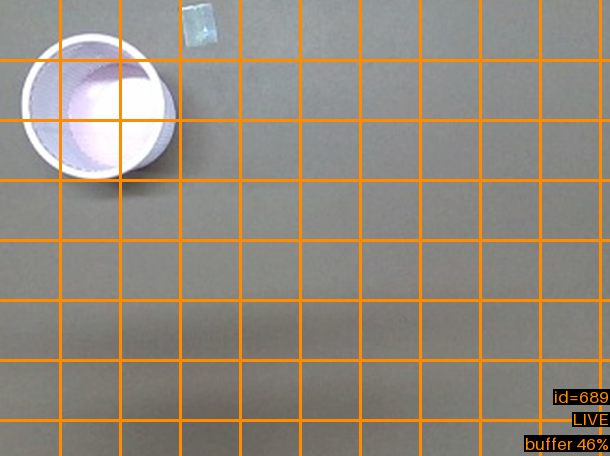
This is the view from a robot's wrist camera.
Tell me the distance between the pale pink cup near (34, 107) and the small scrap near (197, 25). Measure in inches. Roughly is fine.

5

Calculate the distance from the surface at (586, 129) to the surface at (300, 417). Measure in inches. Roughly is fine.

12

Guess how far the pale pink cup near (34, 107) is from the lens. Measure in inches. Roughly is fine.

18

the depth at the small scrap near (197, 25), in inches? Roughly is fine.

21

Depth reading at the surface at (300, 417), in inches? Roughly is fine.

22

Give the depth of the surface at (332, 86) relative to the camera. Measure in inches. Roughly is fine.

21

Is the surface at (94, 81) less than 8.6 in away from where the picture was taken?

nope

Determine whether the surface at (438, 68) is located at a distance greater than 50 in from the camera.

nope

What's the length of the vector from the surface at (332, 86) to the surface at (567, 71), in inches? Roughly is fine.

7

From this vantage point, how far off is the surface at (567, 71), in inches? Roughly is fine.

22

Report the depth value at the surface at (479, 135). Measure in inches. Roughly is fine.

22

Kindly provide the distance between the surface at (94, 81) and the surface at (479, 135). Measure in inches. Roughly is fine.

11

